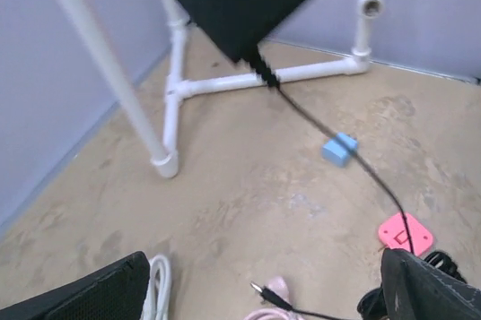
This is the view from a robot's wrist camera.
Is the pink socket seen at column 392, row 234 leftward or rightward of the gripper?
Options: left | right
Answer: right
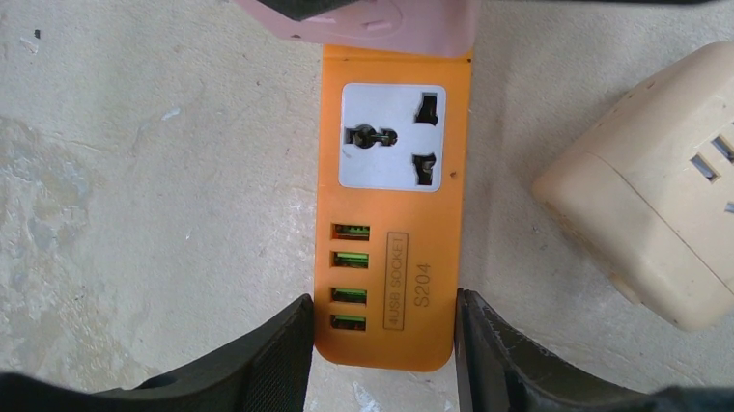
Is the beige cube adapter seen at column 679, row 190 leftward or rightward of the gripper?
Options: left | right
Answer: right
